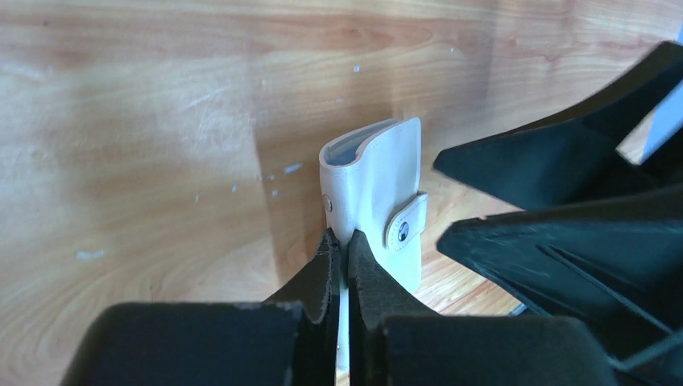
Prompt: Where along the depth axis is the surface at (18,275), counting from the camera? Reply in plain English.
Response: In camera coordinates, the surface at (18,275) has a depth of 10.4cm.

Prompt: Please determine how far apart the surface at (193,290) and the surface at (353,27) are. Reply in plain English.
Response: The direct distance between the surface at (193,290) and the surface at (353,27) works out to 13.0cm.

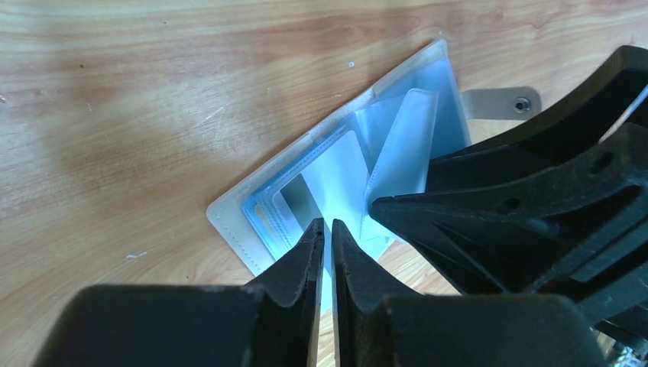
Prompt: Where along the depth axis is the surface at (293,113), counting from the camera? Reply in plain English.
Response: In camera coordinates, the surface at (293,113) has a depth of 15.0cm.

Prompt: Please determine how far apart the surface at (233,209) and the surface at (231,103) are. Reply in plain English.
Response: The direct distance between the surface at (233,209) and the surface at (231,103) works out to 4.6cm.

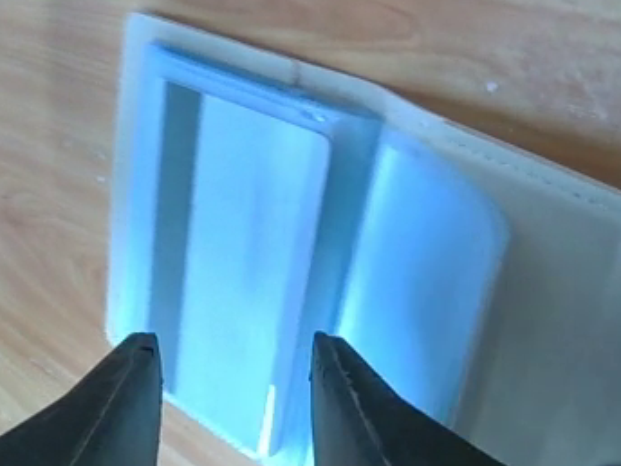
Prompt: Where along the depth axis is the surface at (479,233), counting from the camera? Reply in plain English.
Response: In camera coordinates, the surface at (479,233) has a depth of 15.5cm.

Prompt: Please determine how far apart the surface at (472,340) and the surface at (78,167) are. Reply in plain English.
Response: The direct distance between the surface at (472,340) and the surface at (78,167) works out to 13.9cm.

